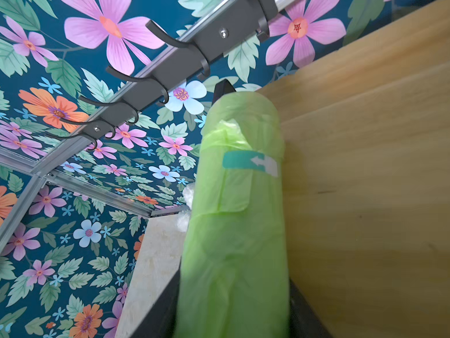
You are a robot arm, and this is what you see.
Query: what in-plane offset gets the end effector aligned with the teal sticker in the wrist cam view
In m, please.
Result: Just 0.001 meters right and 0.052 meters up.
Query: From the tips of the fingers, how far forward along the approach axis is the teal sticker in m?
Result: About 0.020 meters, forward only.
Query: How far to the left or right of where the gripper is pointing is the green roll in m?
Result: 0.007 meters left, more or less.
